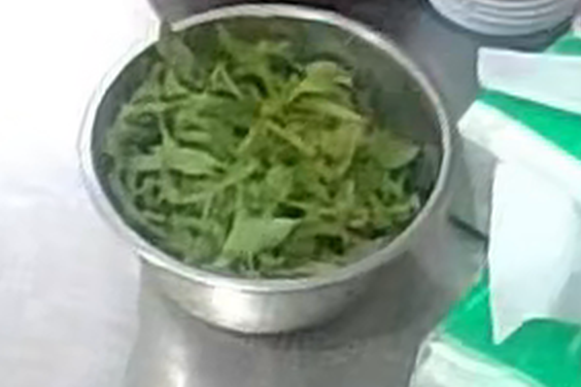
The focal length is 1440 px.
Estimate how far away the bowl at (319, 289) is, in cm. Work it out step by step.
Opposite edges: (77, 159), (453, 159)
Physical size ≈ 18.6 cm
Size in the image = 453 - 77 = 376 px
Distance from the camera = focal length · physical size / size in the image = 1440 · 18.6 / 376 = 71.2 cm
